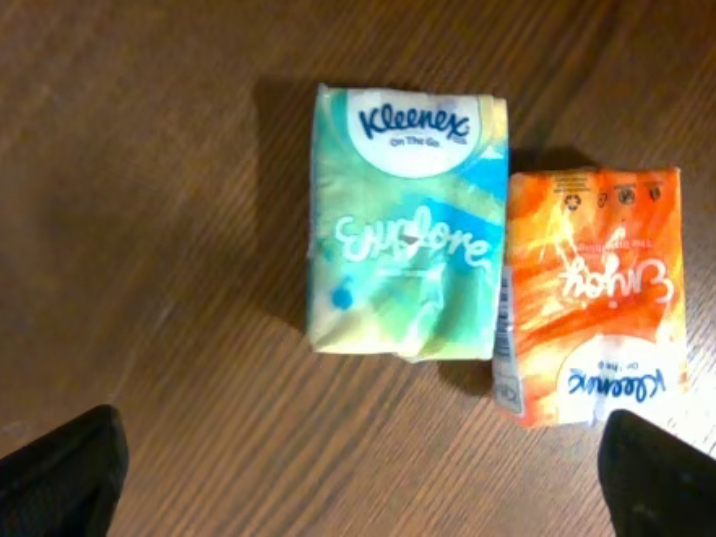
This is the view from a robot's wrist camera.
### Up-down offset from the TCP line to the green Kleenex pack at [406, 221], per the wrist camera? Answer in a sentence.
You need 18 mm up.

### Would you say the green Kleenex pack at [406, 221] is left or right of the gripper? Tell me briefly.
Going by the photo, right.

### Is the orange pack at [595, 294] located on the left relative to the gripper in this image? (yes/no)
No.

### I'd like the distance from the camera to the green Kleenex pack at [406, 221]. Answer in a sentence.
The green Kleenex pack at [406, 221] sits about 140 mm away.

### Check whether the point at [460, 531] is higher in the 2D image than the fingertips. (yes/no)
No.

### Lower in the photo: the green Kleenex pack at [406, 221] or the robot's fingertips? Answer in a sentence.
The robot's fingertips are lower in the photo.

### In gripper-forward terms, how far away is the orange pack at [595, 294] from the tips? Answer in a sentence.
That'd be 57 mm.

